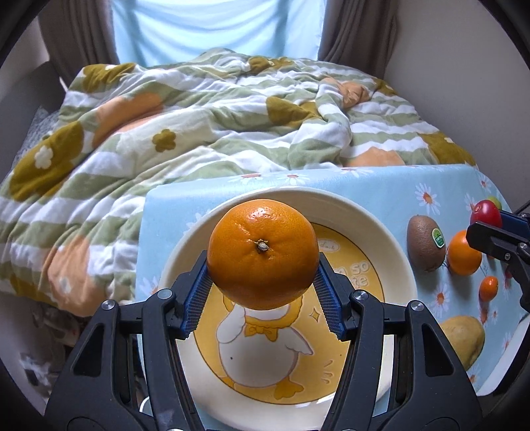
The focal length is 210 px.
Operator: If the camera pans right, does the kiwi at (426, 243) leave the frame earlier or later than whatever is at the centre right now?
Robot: later
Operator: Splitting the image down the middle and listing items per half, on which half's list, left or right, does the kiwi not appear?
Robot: left
